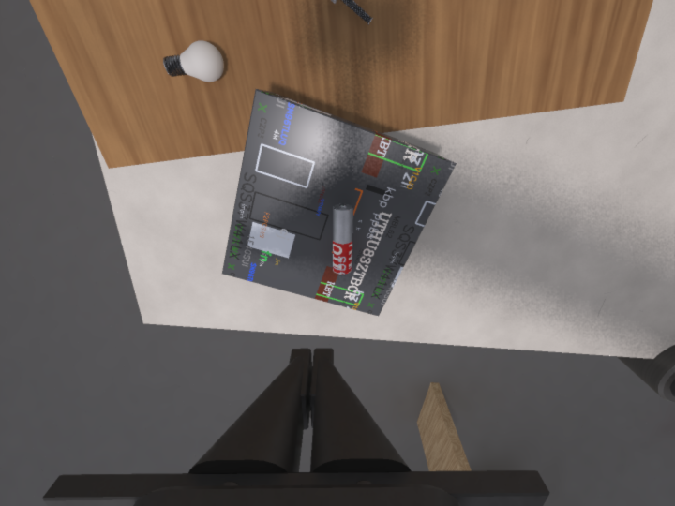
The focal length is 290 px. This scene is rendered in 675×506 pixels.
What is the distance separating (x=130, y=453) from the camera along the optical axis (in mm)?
2006

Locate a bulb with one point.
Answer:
(196, 62)

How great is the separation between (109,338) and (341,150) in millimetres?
1870

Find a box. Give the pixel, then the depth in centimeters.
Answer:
(304, 194), 20.2 centimeters

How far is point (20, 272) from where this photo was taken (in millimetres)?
1338

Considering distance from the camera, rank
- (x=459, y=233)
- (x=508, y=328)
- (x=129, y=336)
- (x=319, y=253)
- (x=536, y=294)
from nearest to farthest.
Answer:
(x=319, y=253)
(x=459, y=233)
(x=536, y=294)
(x=508, y=328)
(x=129, y=336)

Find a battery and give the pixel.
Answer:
[342, 238]

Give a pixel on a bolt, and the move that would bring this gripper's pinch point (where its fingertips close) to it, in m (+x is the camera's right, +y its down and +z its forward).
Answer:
(356, 9), offset (0.023, -0.206, 0.059)

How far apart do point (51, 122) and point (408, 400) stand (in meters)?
2.13

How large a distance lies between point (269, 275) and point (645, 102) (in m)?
0.32

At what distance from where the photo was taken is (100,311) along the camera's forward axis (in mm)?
1443

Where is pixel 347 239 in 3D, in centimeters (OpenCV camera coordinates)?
(0.7, -1.0, 20.3)

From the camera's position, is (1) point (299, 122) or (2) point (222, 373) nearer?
(1) point (299, 122)

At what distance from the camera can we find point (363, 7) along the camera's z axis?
193mm

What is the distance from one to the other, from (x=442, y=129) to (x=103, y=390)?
2267mm

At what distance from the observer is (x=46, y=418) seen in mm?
1826

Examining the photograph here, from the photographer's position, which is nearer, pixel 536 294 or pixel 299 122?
pixel 299 122

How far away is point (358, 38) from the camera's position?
0.657ft

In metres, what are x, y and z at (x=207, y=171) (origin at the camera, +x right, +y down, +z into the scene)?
(-0.108, -0.068, 0.242)

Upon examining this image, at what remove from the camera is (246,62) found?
20.6 cm

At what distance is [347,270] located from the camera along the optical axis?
215 mm
